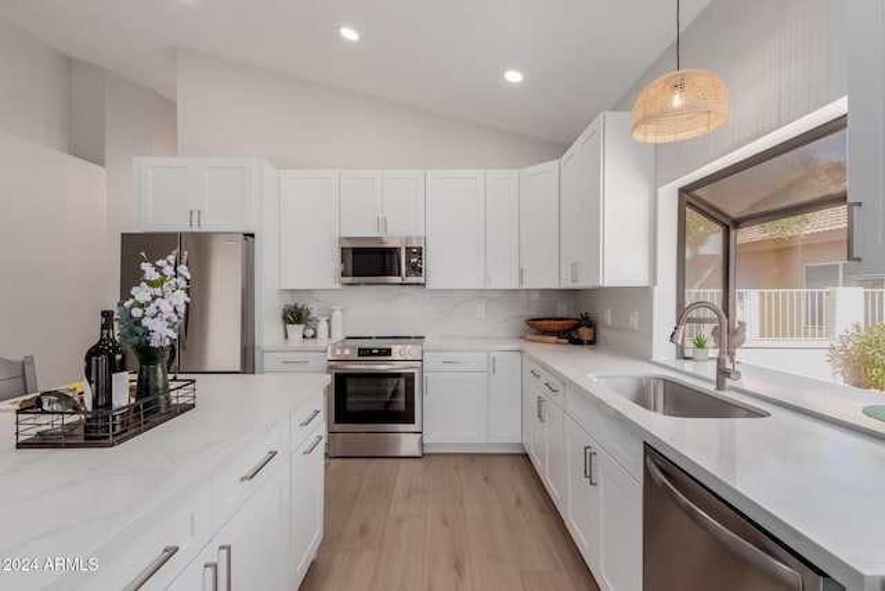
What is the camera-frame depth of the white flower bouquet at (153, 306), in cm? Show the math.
Edge pixels: (174, 250), (148, 348)
Physical size parallel to the image plane ≈ 30.4 cm
Size in pixels = √((174 - 148)² + (348 - 250)²) = 101 px
Focal length ≈ 410 px
Distance from the camera = focal length · physical size / size in pixels = 410 · 30.4 / 101 = 123.4 cm
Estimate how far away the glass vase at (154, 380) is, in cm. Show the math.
Edge pixels: (152, 347), (153, 414)
Physical size parallel to the image plane ≈ 20.9 cm
Size in pixels = √((153 - 152)² + (414 - 347)²) = 67 px
Distance from the camera = focal length · physical size / size in pixels = 410 · 20.9 / 67 = 127.9 cm
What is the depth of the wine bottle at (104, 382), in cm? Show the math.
Edge pixels: (107, 309), (106, 437)
Physical size parallel to the image plane ≈ 34.5 cm
Size in pixels = √((107 - 106)² + (437 - 309)²) = 128 px
Distance from the camera = focal length · physical size / size in pixels = 410 · 34.5 / 128 = 110.5 cm
